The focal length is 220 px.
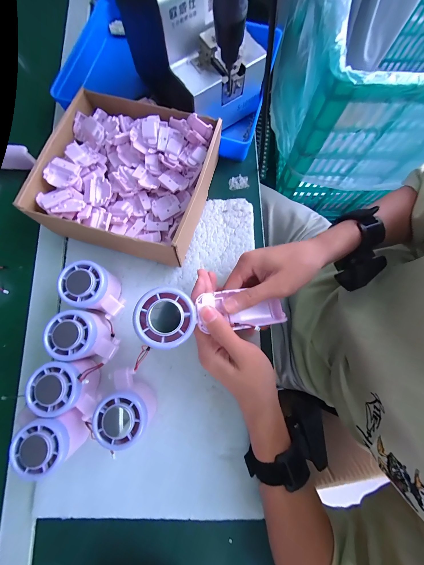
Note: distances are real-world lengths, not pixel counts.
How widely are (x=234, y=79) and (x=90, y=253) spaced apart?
0.31 meters

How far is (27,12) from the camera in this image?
80.4 centimetres

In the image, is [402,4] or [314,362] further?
[402,4]

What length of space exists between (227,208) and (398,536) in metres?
0.40

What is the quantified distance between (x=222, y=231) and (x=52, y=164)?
0.763ft

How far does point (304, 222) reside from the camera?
1.583ft

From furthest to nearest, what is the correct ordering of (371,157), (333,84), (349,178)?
1. (349,178)
2. (371,157)
3. (333,84)

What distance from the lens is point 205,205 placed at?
0.34m

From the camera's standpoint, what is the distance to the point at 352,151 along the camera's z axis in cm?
44.4

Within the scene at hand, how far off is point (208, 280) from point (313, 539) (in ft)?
0.89

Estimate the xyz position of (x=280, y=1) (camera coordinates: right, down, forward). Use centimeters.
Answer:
(14.2, -58.1, 46.1)

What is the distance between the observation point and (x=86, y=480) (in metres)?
0.29

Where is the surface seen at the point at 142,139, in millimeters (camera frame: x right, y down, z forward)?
(-94, -192, 300)

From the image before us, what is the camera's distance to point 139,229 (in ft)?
0.99

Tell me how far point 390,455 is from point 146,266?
325 mm

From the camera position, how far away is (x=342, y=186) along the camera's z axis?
1.771 ft

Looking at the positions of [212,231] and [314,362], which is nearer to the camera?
[212,231]

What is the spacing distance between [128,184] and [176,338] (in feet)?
0.74

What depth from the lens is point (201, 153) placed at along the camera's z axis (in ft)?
0.97

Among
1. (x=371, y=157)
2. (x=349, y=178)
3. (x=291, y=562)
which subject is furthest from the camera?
(x=349, y=178)

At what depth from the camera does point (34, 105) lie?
466 millimetres

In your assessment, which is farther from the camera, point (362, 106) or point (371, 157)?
point (371, 157)

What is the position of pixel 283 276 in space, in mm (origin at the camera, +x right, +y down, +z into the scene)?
(76, -7, 239)
